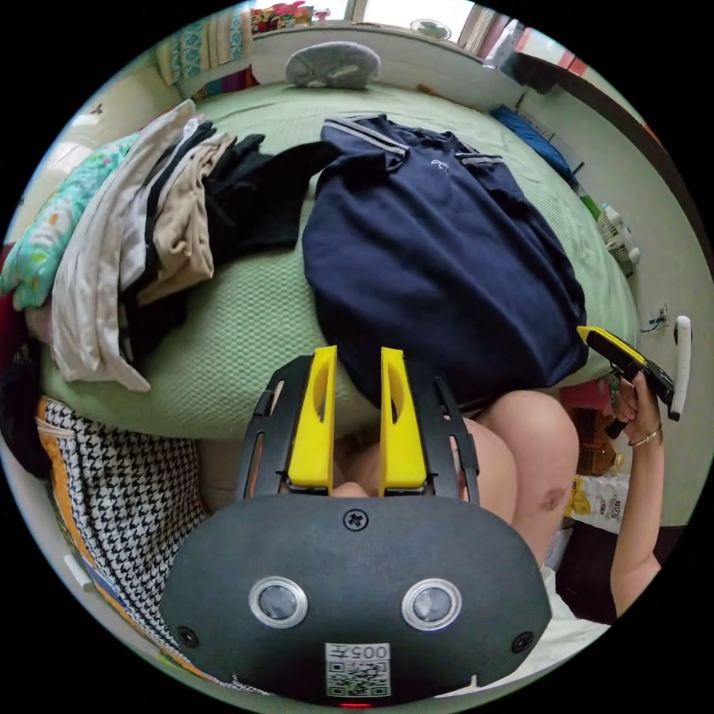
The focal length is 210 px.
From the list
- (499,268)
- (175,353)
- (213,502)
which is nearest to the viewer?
(175,353)

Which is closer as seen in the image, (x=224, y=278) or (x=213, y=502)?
(x=224, y=278)

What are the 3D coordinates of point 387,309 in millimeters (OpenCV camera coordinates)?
(33, -64, 247)

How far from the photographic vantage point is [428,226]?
0.292m

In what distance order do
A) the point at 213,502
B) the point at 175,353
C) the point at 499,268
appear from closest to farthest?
the point at 175,353 → the point at 499,268 → the point at 213,502

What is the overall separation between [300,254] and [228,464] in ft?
2.714

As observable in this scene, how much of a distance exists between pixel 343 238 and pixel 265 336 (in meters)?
0.170

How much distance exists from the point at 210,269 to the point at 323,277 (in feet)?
0.474

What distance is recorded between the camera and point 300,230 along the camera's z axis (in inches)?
10.50

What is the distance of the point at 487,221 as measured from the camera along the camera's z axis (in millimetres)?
311

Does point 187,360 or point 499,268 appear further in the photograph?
point 499,268

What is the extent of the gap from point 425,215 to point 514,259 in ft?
0.634

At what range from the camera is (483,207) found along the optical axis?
1.022 ft

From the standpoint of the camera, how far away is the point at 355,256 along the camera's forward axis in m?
0.260

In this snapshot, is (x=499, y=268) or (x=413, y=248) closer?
(x=413, y=248)

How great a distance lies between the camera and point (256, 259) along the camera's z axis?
25.5cm

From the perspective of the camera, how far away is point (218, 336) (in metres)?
0.241

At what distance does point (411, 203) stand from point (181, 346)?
42.5cm

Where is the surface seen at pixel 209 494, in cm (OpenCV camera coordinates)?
(-64.6, 56.9, 64.1)

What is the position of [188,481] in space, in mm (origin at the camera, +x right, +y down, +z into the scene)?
(-629, 438, 529)

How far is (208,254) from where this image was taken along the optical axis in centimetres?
19.8

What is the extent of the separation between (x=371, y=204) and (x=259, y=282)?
20.6cm

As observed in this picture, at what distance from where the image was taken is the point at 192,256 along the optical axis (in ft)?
0.587
